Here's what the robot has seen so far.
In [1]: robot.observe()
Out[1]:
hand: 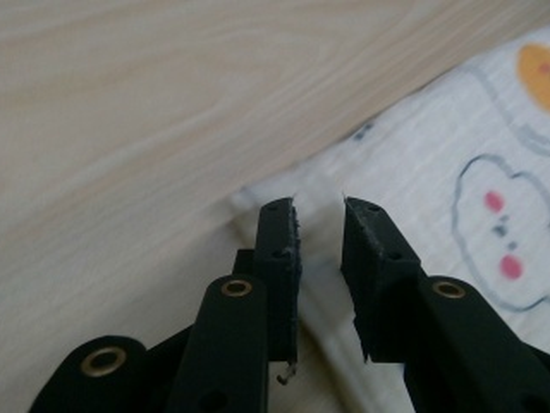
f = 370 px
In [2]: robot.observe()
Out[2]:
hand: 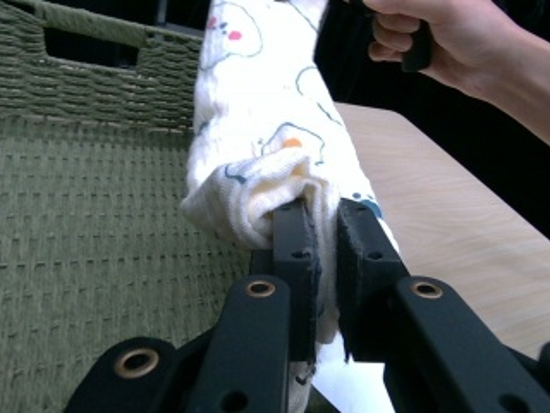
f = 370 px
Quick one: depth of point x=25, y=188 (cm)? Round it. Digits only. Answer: 31
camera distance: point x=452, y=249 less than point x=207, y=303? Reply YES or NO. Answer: NO
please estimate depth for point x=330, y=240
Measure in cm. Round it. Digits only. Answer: 10
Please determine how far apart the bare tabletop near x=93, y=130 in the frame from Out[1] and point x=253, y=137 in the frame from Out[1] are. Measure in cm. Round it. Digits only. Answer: 5
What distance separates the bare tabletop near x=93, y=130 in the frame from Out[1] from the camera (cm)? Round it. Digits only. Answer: 13
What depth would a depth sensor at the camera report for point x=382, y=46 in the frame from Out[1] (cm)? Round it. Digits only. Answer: 17
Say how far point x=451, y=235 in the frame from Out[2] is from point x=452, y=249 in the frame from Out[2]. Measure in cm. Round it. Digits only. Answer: 3
